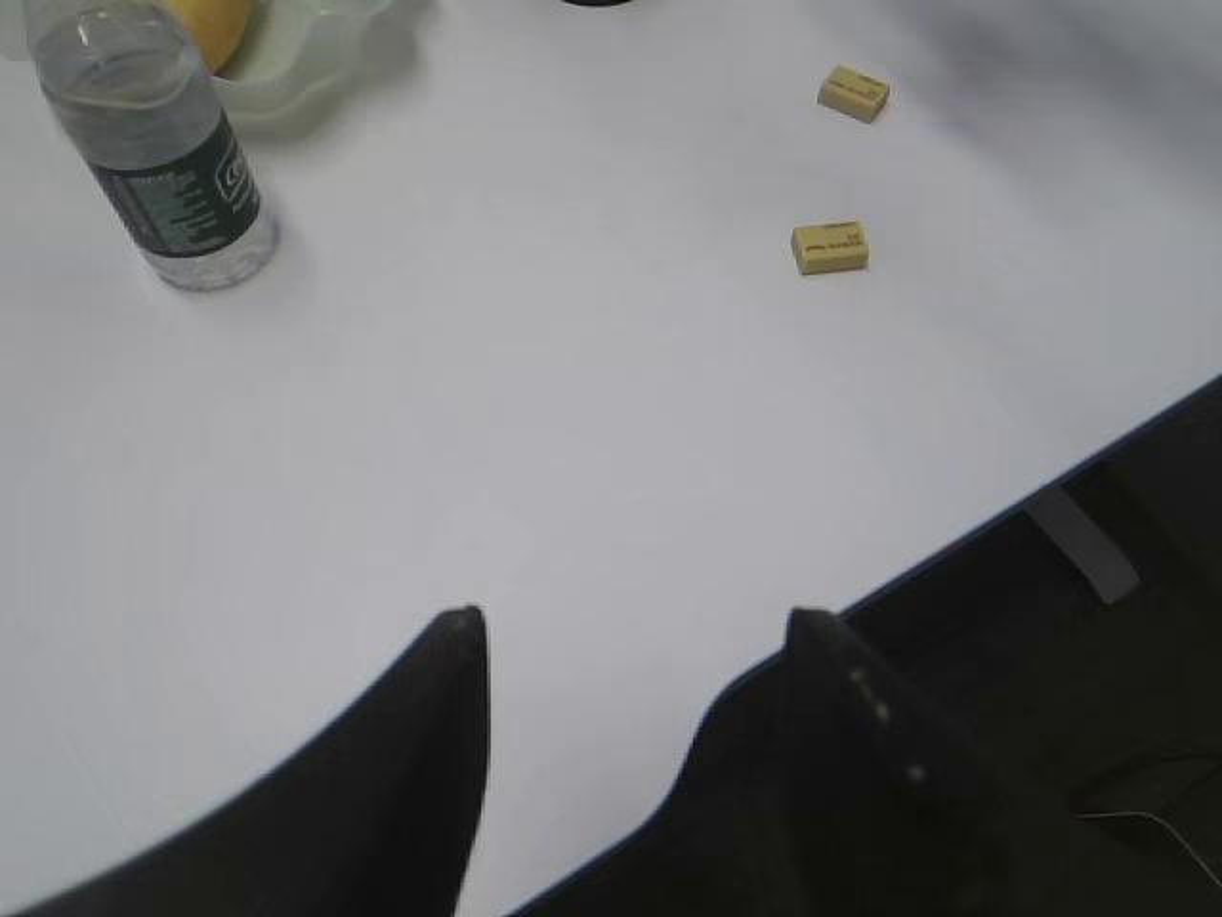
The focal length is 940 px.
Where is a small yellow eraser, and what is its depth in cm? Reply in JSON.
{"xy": [854, 94], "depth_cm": 49.9}
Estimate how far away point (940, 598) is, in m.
1.066
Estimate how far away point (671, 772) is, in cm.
32.3
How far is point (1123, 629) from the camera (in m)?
1.045
